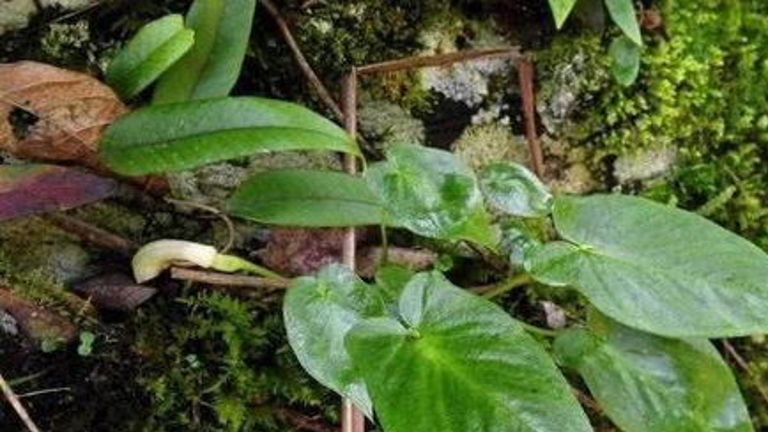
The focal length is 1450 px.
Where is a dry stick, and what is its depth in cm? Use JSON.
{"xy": [436, 61], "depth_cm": 46.7}
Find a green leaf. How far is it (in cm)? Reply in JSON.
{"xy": [675, 273], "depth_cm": 40.7}
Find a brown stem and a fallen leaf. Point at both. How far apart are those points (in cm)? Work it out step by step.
Brown stem: pixel (529, 115), depth ≈ 47.8 cm
Fallen leaf: pixel (114, 291), depth ≈ 42.4 cm
Offset across the image ≈ 13.7 cm
Depth offset = 47.8 − 42.4 = 5.4 cm
Total distance = √(offset across the image² + depth offset²) = √(13.7² + 5.4²) = 14.7 cm
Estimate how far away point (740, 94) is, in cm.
50.4
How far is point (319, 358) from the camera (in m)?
0.386
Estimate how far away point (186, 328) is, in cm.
42.5
